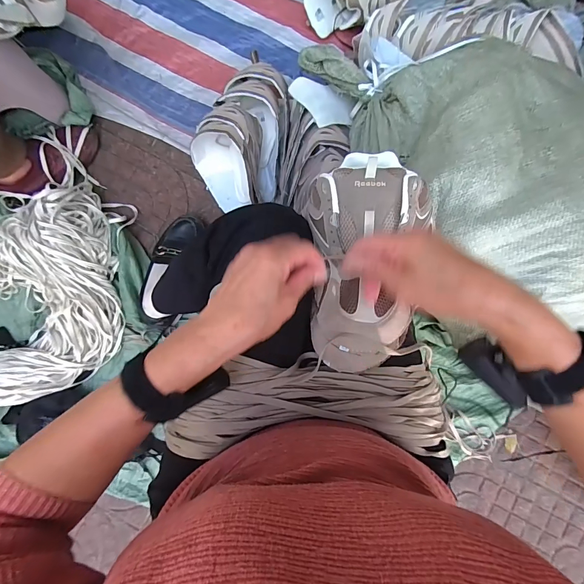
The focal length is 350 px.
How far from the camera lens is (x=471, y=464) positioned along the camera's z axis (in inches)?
30.39

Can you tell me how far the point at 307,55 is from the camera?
23.89 inches

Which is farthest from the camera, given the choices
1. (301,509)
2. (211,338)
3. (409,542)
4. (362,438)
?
(362,438)

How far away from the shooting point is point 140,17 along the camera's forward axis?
0.803 m

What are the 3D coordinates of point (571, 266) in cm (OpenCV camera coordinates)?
(36.8, -3.4, 45.8)

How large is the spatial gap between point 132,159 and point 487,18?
0.785m

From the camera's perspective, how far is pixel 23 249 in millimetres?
697

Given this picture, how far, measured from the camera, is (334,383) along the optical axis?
39.8 cm

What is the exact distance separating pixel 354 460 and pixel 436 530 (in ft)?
0.300

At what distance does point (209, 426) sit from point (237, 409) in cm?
3.4

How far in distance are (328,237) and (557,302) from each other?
334mm

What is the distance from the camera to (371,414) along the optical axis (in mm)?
388

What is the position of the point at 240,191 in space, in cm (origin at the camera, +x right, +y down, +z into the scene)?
(-11.8, -22.9, 78.9)

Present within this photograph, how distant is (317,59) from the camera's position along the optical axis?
60.5 cm

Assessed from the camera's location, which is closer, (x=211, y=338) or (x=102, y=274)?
(x=211, y=338)

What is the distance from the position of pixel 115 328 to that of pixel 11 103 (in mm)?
470

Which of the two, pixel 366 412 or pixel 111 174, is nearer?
pixel 366 412

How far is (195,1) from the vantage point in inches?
31.86

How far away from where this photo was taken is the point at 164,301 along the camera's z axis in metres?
0.625

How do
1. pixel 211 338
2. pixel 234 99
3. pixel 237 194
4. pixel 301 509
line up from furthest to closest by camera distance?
pixel 237 194, pixel 234 99, pixel 211 338, pixel 301 509

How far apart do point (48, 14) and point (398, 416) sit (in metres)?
0.826

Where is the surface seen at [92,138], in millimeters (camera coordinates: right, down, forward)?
(-450, -347, 786)

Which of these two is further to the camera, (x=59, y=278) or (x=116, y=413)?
(x=59, y=278)
